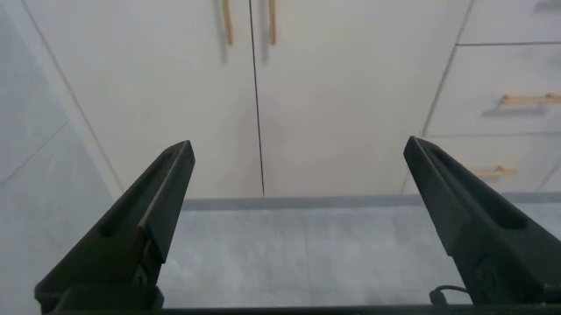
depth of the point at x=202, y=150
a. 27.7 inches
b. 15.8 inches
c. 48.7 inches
a. 27.7 inches
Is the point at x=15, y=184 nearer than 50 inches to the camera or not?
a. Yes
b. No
a. Yes
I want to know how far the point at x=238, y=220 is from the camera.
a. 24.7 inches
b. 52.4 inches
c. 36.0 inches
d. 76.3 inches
c. 36.0 inches
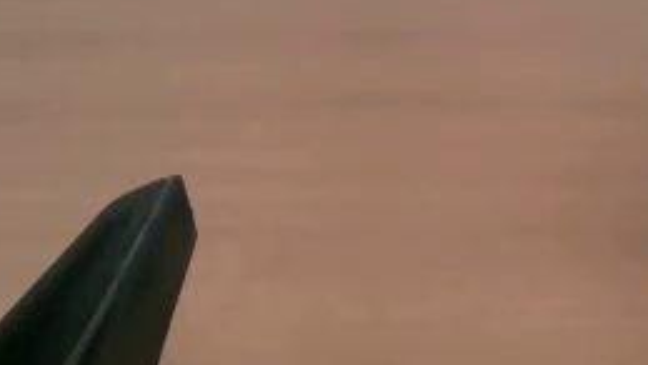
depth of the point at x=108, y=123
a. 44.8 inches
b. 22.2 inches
b. 22.2 inches
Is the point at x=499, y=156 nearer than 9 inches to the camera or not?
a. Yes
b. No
b. No
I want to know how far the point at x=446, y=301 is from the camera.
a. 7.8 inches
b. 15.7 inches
b. 15.7 inches
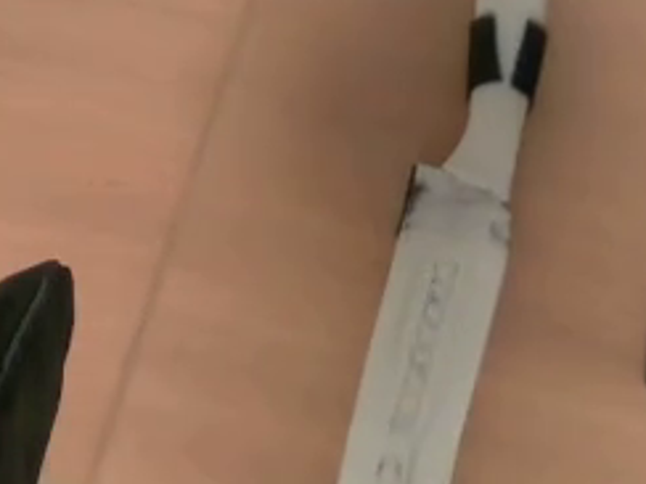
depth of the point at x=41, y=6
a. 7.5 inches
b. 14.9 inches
b. 14.9 inches
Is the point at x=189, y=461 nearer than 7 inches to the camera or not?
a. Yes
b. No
b. No
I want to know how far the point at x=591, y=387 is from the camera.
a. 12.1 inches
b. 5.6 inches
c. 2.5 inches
a. 12.1 inches
